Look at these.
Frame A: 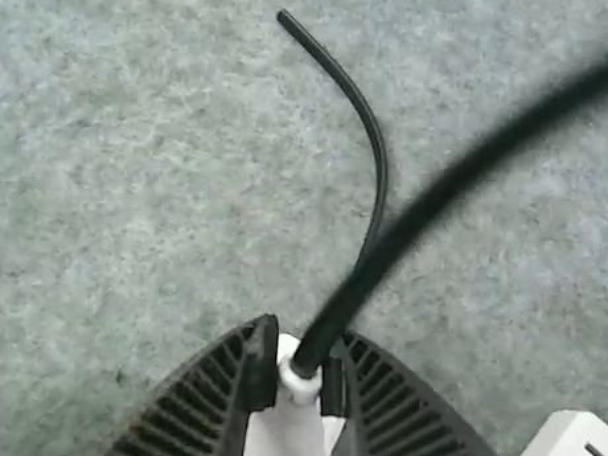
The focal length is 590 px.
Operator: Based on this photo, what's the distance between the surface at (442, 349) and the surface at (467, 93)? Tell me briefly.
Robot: The distance is about 9.2 cm.
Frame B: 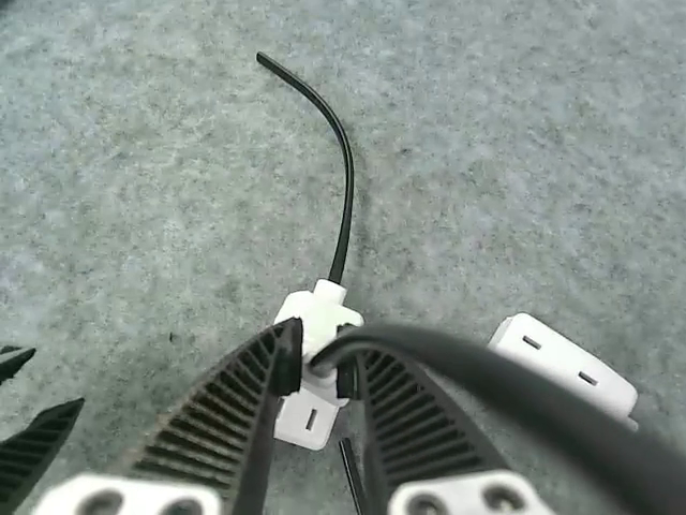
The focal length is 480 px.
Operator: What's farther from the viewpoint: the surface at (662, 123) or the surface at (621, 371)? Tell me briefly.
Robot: Looks like the surface at (662, 123).
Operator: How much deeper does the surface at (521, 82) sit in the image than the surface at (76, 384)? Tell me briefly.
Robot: The surface at (521, 82) sits 4.6 cm further back.
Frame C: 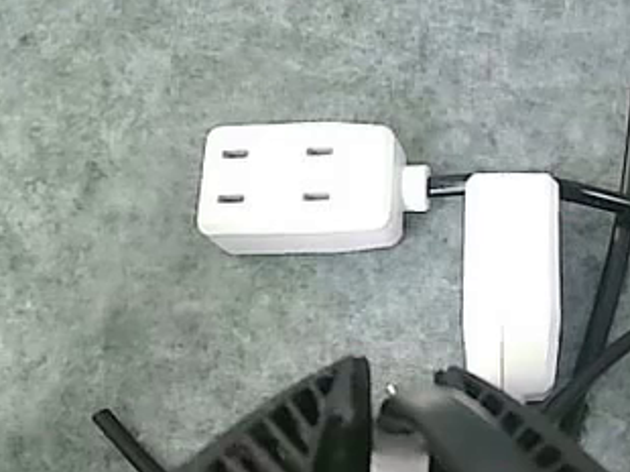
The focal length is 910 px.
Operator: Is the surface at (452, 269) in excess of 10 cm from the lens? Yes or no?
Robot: yes
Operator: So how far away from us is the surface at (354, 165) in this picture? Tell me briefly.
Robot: That's 22.5 cm.
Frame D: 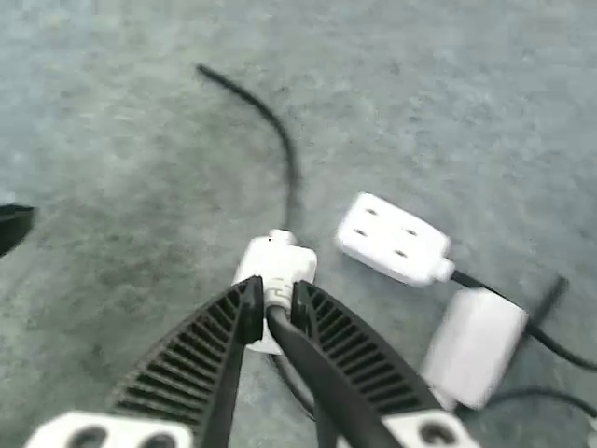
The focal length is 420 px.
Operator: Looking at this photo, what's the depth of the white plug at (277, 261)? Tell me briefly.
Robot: The camera is 14.8 cm from the white plug at (277, 261).
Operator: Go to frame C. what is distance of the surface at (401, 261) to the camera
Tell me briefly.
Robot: Maybe 23.4 cm.
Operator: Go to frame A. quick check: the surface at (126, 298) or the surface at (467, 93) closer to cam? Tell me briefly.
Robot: The surface at (126, 298) is nearer the lens.
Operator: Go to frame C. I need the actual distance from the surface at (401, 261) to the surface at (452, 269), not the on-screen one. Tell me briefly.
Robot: Close to 1.4 cm.
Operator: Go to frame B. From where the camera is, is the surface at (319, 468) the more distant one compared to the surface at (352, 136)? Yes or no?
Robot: no
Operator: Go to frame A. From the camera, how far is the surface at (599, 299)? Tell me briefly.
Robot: Its depth is about 18.8 cm.
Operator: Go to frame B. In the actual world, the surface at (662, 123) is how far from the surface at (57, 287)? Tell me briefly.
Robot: Approximately 27.1 cm.
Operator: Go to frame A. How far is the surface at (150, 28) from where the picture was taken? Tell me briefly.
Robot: The surface at (150, 28) sits about 21.3 cm away.
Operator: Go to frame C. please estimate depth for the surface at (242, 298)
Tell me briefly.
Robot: The surface at (242, 298) sits about 24.4 cm away.
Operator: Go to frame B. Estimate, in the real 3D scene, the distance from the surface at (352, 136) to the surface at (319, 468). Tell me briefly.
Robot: Roughly 13.7 cm.
